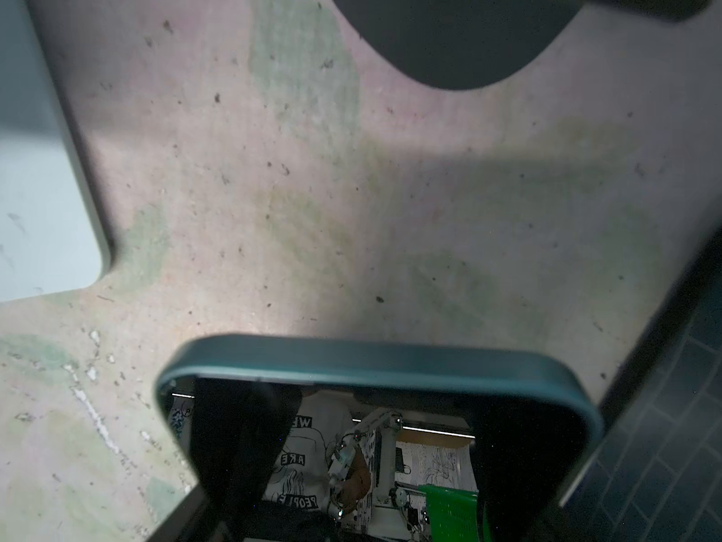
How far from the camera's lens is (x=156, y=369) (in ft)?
0.397

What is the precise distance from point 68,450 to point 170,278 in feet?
0.310

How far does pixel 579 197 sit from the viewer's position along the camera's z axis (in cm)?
10.0

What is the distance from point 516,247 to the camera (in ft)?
0.341

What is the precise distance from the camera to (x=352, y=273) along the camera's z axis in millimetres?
109

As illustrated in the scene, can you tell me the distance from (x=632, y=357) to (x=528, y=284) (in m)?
0.047

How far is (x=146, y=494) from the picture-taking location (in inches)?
5.29

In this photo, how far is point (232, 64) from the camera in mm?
97

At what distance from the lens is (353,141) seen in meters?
0.100

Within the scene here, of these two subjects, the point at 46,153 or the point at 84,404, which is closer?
the point at 46,153

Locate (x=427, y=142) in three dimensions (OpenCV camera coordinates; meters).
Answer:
(0.021, -0.038, 0.099)

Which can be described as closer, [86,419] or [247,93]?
[247,93]

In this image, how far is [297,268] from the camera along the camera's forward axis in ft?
0.359

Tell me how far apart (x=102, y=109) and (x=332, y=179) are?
0.258 feet

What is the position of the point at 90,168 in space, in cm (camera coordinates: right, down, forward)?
(-9.3, -3.3, 10.6)

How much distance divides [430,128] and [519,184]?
0.109 feet

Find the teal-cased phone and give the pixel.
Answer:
[387,371]
